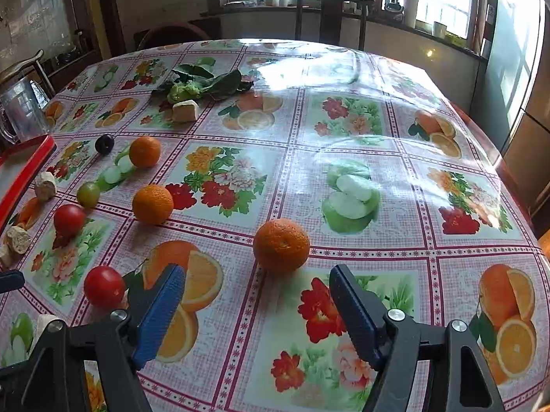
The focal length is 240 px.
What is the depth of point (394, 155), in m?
0.231
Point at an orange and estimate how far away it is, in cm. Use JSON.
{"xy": [281, 243], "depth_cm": 14.4}
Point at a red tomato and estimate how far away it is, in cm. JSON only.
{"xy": [105, 288], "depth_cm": 13.1}
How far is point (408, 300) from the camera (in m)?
0.124
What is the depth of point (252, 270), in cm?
16.3
